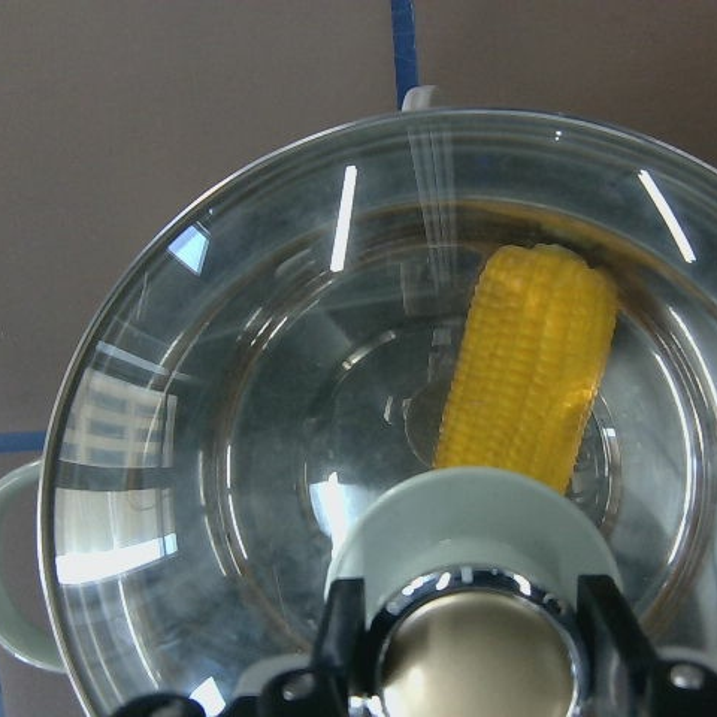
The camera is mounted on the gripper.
The distance separating the lid @ (257, 381) from the fingertips is 0.134 m.
Relative to the end effector, the corn @ (532, 354) falls on the right.
In the camera picture, the vertical way to aim at the corn @ (532, 354) is up.
